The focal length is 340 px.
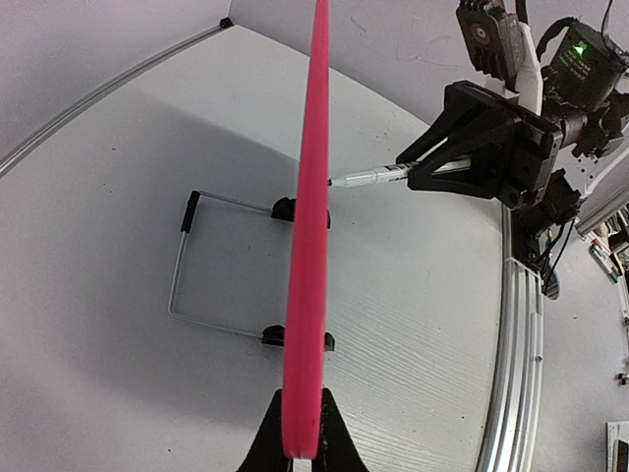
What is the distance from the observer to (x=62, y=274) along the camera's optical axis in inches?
11.25

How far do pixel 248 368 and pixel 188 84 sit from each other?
0.45 m

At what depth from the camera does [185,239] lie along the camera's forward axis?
0.36 m

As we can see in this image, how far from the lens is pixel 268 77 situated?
1.905ft

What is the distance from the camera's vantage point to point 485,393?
1.203 feet

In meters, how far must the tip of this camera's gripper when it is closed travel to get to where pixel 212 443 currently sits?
0.23

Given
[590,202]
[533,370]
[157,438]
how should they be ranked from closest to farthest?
[157,438] → [533,370] → [590,202]

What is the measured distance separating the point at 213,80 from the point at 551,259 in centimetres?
74.6

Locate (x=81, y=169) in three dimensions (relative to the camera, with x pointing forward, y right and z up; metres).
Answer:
(0.356, -0.287, 0.077)

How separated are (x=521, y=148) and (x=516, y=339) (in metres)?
0.36

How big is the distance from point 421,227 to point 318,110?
1.439ft

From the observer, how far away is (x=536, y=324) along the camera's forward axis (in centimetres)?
44.7

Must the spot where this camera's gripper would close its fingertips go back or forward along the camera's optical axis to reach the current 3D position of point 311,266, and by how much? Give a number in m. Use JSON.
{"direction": "back", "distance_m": 0.033}

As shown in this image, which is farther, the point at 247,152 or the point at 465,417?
the point at 247,152

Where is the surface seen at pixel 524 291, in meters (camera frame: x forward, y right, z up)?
(0.482, 0.373, -0.105)

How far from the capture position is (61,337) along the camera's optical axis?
254 mm

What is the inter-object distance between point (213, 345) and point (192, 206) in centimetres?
15.8

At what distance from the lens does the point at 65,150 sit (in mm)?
362

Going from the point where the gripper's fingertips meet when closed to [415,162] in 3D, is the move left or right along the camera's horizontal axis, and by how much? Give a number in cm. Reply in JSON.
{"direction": "right", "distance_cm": 7.2}

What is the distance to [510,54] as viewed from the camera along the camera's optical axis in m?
0.16

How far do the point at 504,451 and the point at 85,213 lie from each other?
598 mm

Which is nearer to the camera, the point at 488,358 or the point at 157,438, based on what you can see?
the point at 157,438

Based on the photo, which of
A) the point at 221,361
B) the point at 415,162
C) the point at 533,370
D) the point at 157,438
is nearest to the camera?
the point at 415,162

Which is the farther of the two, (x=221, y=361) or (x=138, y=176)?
(x=138, y=176)

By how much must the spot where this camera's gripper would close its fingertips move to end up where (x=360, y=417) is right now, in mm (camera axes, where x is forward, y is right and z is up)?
(216, 56, -144)

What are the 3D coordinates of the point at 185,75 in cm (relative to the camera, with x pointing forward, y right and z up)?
(51.4, -21.0, 26.9)

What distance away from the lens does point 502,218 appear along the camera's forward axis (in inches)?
23.13
